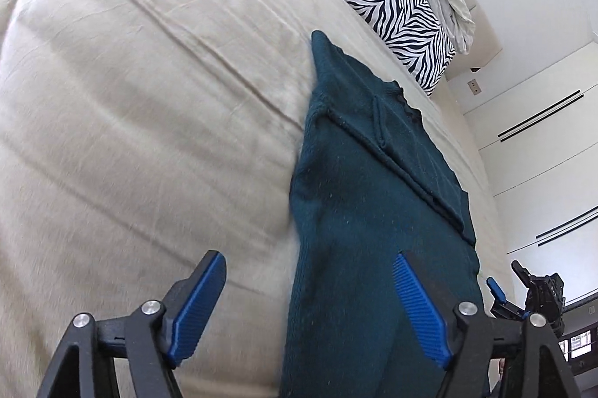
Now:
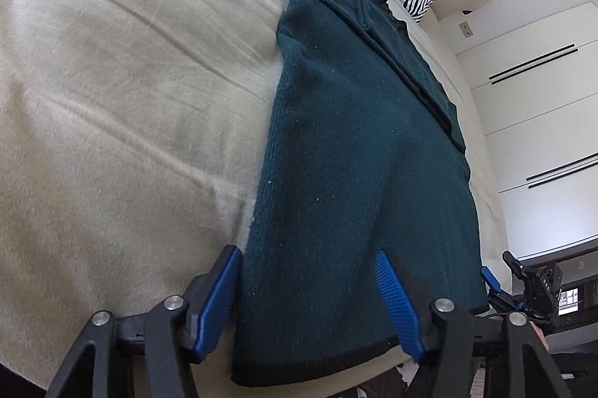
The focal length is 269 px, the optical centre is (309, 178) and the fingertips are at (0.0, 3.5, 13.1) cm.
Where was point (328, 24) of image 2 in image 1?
[344, 159]
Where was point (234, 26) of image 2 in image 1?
[243, 210]
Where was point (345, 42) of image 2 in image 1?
[361, 175]
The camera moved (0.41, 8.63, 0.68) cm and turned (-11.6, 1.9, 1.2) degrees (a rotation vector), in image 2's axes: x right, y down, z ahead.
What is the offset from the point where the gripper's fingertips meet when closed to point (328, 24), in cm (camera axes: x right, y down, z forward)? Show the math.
Same point in image 1: (344, 159)
Lens distortion: too large to triangulate
Estimated depth: about 24.5 cm
Right of the camera: about 2.0 cm
Down from the camera: about -16.0 cm
Offset = (right, down, depth) - fingertips = (2.0, -16.0, 24.5) - (0.0, 3.5, 13.1) = (2.0, -19.5, 11.4) cm
Between the fingers? no
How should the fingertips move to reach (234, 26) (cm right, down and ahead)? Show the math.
Same point in image 1: (243, 210)
Lens distortion: too large to triangulate
Estimated depth: about 14.8 cm
Right of the camera: about -4.8 cm
Down from the camera: about -9.8 cm
Offset = (right, down, depth) - fingertips = (-4.8, -9.8, 14.8) - (0.0, 3.5, 13.1) = (-4.8, -13.3, 1.7) cm
Between the fingers? no
